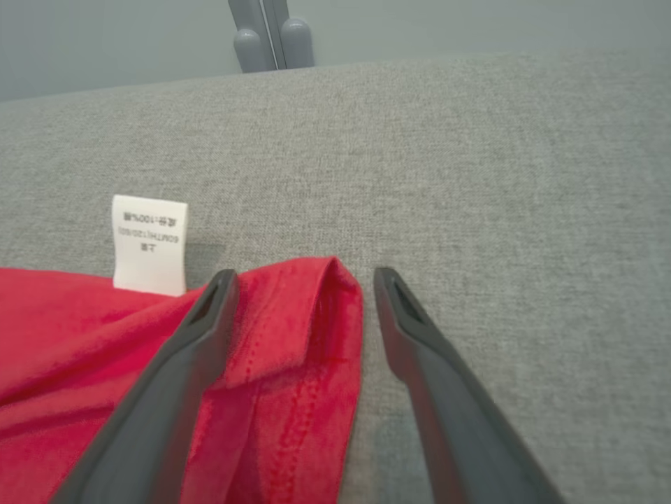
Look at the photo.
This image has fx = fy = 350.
estimated 3D distance, point (226, 22) to point (258, 225) - 44 centimeters
point (258, 225) camera range - 13 centimeters
line length point (258, 458) to point (412, 339) - 5 centimeters
deeper of point (258, 458) and point (226, 22) - point (226, 22)
